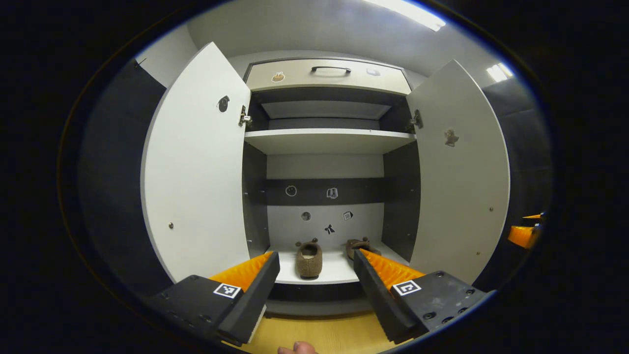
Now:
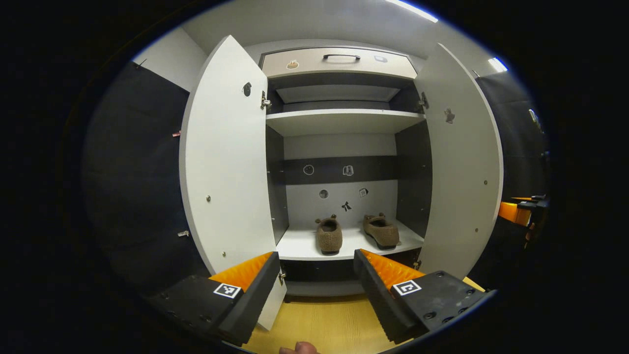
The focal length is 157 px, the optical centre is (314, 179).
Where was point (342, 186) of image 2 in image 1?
[325, 208]
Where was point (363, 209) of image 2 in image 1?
[347, 232]
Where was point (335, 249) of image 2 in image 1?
[314, 274]
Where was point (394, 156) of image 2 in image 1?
[381, 179]
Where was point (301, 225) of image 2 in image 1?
[281, 247]
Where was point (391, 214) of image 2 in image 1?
[376, 238]
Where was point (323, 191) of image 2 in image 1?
[305, 214]
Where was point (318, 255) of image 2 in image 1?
[297, 279]
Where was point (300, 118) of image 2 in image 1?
[282, 137]
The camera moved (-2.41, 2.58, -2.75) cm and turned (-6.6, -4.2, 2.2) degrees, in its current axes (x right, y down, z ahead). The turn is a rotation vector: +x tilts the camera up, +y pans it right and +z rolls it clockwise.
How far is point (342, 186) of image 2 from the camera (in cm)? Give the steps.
Match in image 1: (325, 208)
Lens distortion: small
Corrected for the turn = (325, 208) rotated by (6.6, 4.2, -2.2) degrees = (337, 189)
Disparity in x = 337 - 342 = -5 px, too small to triangulate
Depth ≈ 65.7 cm
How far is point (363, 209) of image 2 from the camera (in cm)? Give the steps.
Match in image 1: (347, 232)
Lens distortion: too large to triangulate
Depth ≈ 65.9 cm
